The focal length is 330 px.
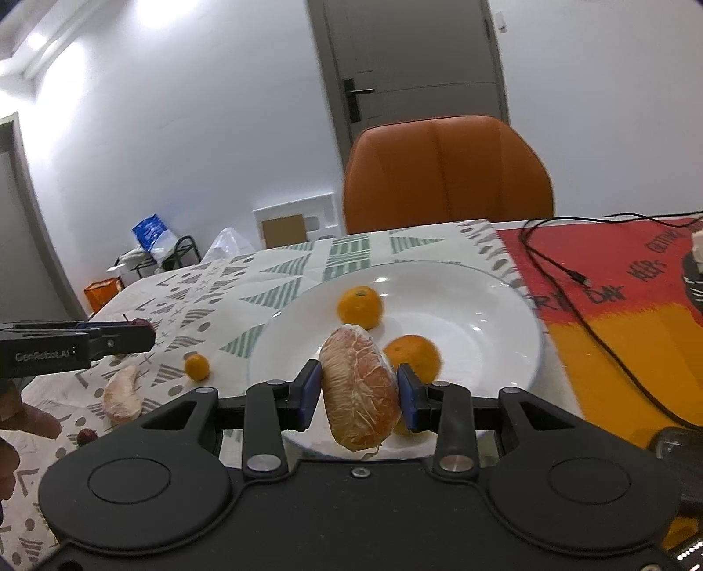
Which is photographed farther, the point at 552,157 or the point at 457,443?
the point at 552,157

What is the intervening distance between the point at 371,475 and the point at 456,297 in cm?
22.8

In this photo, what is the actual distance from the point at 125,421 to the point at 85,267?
2.750m

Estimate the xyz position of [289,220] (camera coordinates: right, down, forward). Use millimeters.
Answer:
(-381, -377, 1691)

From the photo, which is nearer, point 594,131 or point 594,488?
point 594,488

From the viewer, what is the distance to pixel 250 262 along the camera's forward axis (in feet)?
1.624

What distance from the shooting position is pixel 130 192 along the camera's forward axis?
169.3 centimetres

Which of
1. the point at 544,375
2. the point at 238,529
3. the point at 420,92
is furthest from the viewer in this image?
the point at 420,92

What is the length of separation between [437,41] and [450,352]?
1613 mm

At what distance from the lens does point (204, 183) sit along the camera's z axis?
166.1cm

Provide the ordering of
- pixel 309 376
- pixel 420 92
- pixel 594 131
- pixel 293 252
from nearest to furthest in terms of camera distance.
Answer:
1. pixel 309 376
2. pixel 293 252
3. pixel 594 131
4. pixel 420 92

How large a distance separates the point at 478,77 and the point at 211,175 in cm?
151.4

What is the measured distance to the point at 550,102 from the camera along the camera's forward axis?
3.029ft

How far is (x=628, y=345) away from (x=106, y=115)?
2542 mm

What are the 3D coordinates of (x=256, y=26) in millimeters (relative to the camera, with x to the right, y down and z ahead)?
(-533, -1354, 1206)

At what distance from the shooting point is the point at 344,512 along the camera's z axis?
0.146 feet

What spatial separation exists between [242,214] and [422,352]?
1.764 m

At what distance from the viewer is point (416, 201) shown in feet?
2.287

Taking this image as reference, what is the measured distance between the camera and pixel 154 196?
5.607ft

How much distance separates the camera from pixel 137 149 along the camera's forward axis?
1552 mm

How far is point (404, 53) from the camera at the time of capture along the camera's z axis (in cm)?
126.4

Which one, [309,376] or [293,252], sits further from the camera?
[293,252]

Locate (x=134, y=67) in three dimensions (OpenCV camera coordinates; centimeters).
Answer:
(-137.4, -135.6, 127.3)
